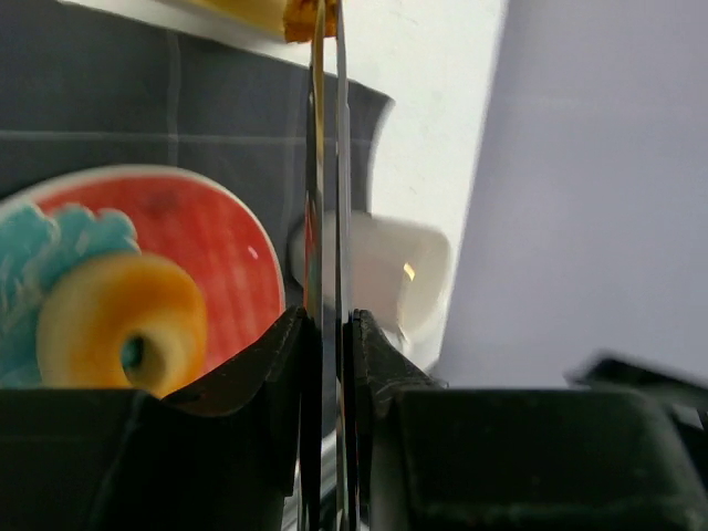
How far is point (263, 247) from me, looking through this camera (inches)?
That's 11.6 in.
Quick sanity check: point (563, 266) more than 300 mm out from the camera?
Yes.
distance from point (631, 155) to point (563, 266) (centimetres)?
It comes to 17.7 cm.
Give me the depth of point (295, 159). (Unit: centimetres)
Looks like 33.1 cm.
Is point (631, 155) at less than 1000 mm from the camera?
Yes.
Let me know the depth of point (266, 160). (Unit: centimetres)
About 30.6 cm.
